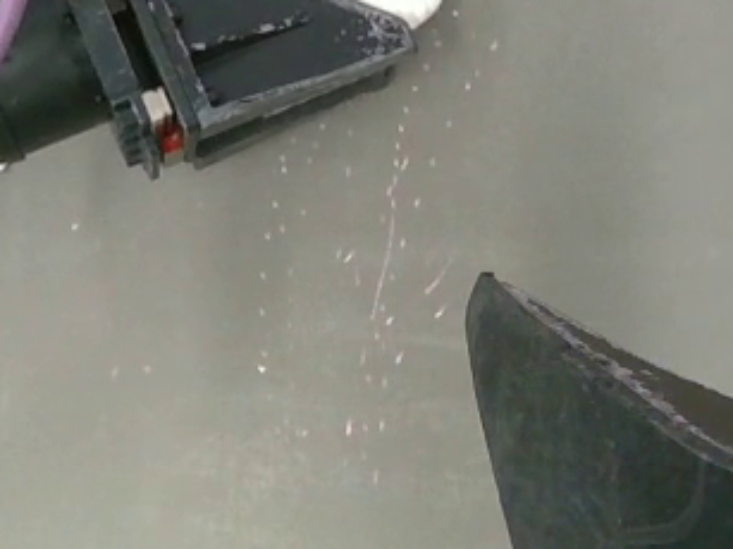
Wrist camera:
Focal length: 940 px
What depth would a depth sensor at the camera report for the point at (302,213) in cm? 36.5 centimeters.
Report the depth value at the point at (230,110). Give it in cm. 27.5 centimeters.
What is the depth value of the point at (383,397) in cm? 35.4 centimeters.
